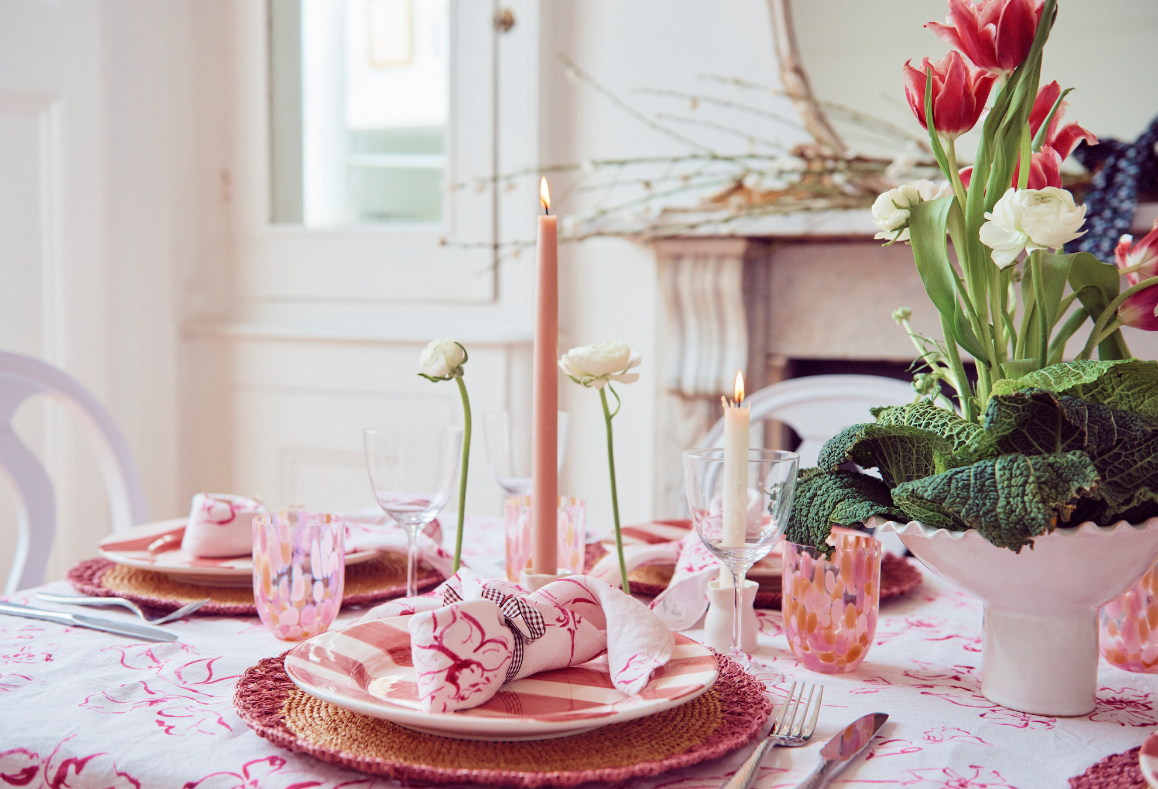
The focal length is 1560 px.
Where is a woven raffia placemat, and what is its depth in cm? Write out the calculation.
Location: (506, 761)
Edges: (237, 710), (751, 738)
Size in pixels = √((751 - 237)² + (738 - 710)²) = 515 px
Actual size ≈ 34.1 cm
Distance from the camera = focal length × actual size / size in pixels = 1560 × 34.1 / 515 = 103.3 cm
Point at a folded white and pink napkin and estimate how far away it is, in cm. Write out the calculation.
Location: (524, 636)
Edges: (362, 620), (670, 631)
Size in pixels = √((670 - 362)² + (631 - 620)²) = 308 px
Actual size ≈ 21.7 cm
Distance from the camera = focal length × actual size / size in pixels = 1560 × 21.7 / 308 = 109.9 cm
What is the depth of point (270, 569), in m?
1.27
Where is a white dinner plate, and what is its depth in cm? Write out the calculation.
Location: (511, 710)
Edges: (288, 672), (702, 693)
Size in pixels = √((702 - 288)² + (693 - 672)²) = 415 px
Actual size ≈ 28.7 cm
Distance from the camera = focal length × actual size / size in pixels = 1560 × 28.7 / 415 = 107.9 cm
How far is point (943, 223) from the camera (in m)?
1.14
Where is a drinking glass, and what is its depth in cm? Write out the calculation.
Location: (755, 519)
Edges: (739, 663), (748, 450)
Size in pixels = √((748 - 739)² + (663 - 450)²) = 213 px
Actual size ≈ 16.1 cm
Distance from the camera = focal length × actual size / size in pixels = 1560 × 16.1 / 213 = 117.9 cm
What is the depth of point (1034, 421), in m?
1.07
